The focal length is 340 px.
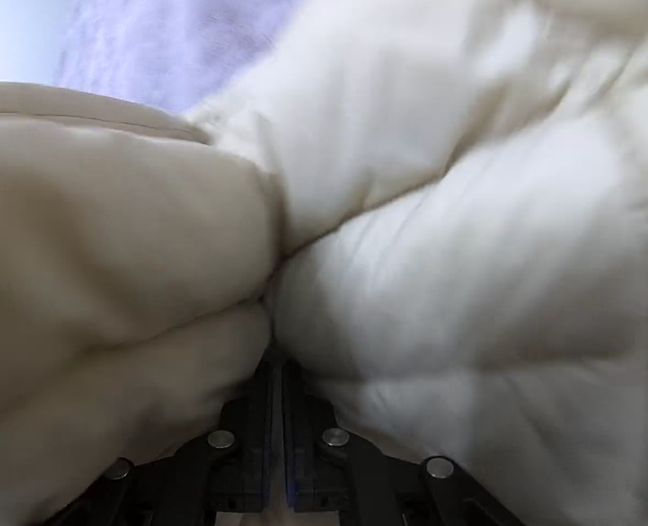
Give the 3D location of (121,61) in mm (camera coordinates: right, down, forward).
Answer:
(-209, -229, 275)

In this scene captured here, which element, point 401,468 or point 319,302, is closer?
point 401,468

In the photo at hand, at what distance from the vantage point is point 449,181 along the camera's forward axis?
0.271 ft

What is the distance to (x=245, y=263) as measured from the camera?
0.093 m

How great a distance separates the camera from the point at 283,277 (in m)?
0.109

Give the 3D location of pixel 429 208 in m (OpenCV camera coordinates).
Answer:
(0.027, -0.014, 0.083)

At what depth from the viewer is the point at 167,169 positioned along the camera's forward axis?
2.81 inches

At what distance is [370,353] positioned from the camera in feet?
0.298

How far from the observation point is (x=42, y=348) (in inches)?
1.79

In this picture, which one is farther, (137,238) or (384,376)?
(384,376)

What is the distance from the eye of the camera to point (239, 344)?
99 mm

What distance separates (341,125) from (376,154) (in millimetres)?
13

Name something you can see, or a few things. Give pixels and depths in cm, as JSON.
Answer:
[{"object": "jacket", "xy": [475, 253], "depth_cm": 7.4}]

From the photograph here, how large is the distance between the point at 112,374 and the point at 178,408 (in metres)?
0.022

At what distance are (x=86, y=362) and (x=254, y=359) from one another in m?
0.056

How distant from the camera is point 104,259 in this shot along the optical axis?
0.185 ft

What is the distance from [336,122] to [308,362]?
7.4cm
